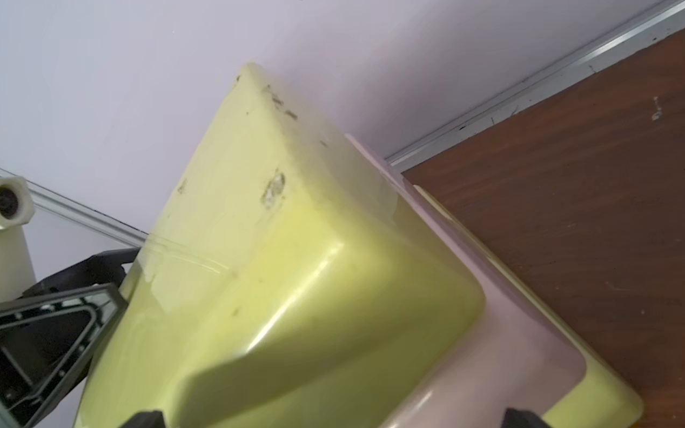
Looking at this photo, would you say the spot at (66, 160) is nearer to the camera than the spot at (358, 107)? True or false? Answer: false
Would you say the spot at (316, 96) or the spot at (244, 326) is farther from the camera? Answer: The spot at (316, 96) is more distant.
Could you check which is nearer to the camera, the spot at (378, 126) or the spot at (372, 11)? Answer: Pretty sure it's the spot at (372, 11).
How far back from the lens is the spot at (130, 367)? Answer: About 6 inches from the camera.
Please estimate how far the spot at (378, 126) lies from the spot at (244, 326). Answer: roughly 15 inches
